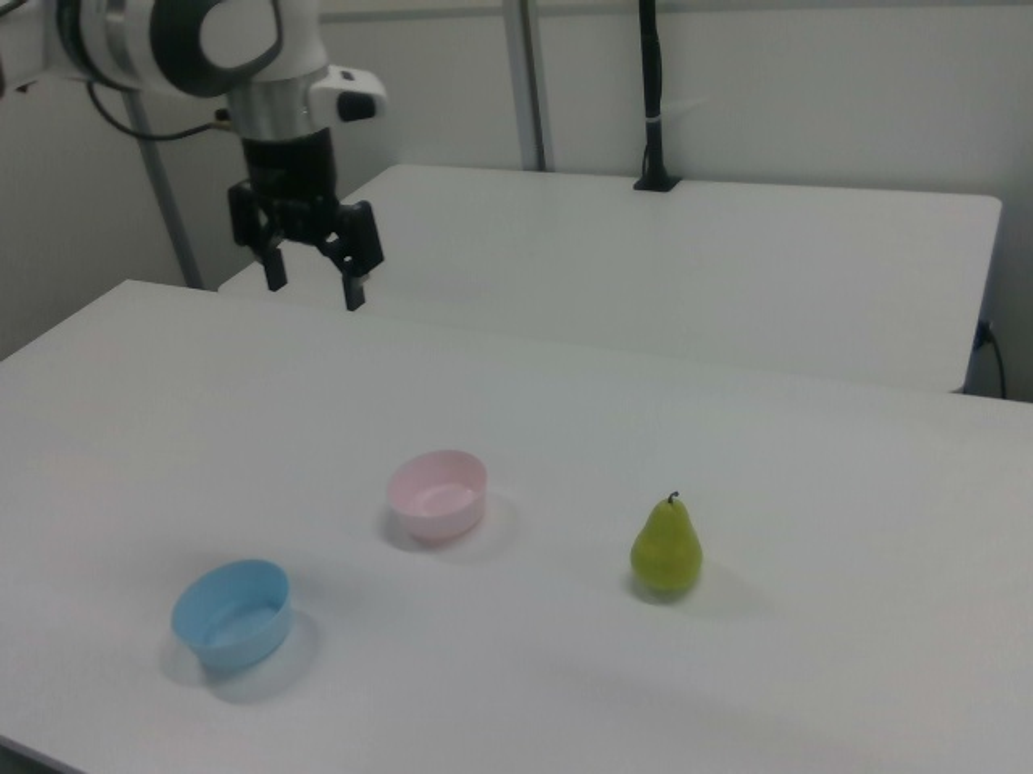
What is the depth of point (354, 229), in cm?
84.7
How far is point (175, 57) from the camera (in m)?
0.68
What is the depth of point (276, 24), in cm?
72.9
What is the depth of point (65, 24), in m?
0.70
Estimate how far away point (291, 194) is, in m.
0.83
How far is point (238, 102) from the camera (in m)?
0.79
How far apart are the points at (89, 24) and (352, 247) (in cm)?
26.6
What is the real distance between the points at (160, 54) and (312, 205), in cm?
20.7
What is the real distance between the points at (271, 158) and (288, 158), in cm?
1.3
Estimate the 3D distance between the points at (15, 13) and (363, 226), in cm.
30.2
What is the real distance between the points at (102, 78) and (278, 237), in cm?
22.2
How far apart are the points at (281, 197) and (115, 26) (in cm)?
19.5
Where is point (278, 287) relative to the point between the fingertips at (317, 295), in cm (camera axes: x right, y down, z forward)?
-4.0, -0.9, 1.4
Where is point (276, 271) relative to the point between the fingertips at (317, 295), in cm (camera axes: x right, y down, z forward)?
-4.0, -2.4, 0.6
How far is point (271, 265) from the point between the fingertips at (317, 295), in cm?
5.1
